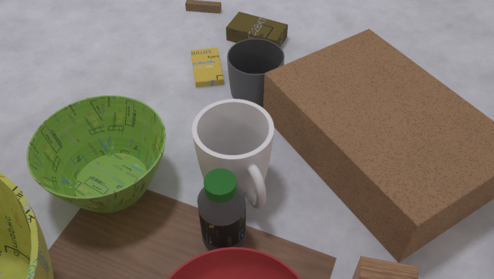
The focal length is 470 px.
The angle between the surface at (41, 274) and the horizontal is 86°.
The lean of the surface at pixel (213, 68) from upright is 90°.
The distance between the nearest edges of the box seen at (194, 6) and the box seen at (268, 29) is 4 centimeters.
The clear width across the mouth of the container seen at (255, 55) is 7 centimeters.
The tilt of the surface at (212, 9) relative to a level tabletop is 89°.
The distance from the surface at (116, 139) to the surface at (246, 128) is 16 centimeters.
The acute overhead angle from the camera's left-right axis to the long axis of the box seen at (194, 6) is 8°.
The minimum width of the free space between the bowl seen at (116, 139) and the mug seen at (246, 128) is 3 centimeters.
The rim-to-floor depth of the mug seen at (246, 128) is 8 centimeters.
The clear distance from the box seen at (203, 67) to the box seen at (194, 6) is 10 centimeters.
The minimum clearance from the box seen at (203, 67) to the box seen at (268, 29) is 3 centimeters.
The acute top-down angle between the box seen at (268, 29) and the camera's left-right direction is 25°.
